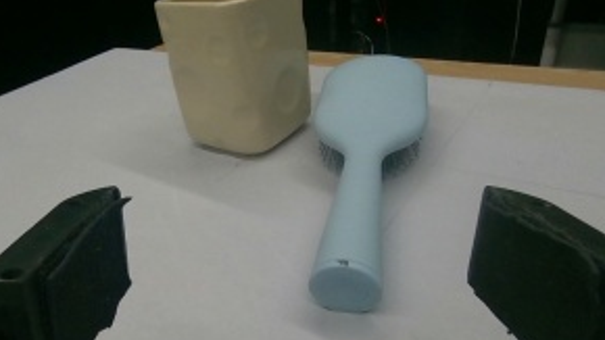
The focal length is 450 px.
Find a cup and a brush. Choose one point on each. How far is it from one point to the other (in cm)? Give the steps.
Cup: pixel (230, 21), depth ~ 26.4 cm
Brush: pixel (372, 111), depth ~ 27.2 cm
Offset in the image plane ~ 9.9 cm
Depth offset = 27.2 - 26.4 = 0.8 cm
Distance = sqrt(offset in the image plane**2 + depth offset**2) = sqrt(9.9**2 + 0.8**2) = 9.9 cm
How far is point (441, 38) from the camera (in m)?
1.59
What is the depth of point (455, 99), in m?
0.36
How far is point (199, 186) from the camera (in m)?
0.30
